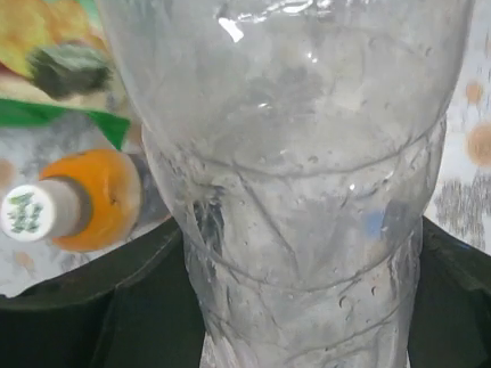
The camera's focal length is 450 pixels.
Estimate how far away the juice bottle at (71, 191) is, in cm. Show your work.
True size ≈ 5.6 cm
Endpoints: (58, 161), (97, 248)
Size in the image = √((97 - 58)² + (248 - 161)²) = 95 px
Depth = focal length × true size / size in the image = 450 × 5.6 / 95 = 26.5 cm
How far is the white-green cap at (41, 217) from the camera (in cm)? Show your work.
True size ≈ 2.8 cm
Endpoints: (34, 182), (45, 238)
Size in the image = √((45 - 34)² + (238 - 182)²) = 57 px
Depth = focal length × true size / size in the image = 450 × 2.8 / 57 = 22.1 cm
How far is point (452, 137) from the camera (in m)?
0.438
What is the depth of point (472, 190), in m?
0.438
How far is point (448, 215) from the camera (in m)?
0.438
